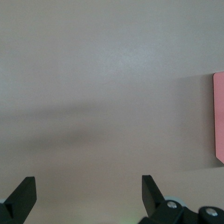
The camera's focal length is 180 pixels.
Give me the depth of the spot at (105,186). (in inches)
25.4 in
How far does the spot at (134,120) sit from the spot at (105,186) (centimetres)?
26.2 cm
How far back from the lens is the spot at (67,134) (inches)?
23.8 in
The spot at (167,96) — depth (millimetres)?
607 mm
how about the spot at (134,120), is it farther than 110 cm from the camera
no
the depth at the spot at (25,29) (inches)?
21.3 in
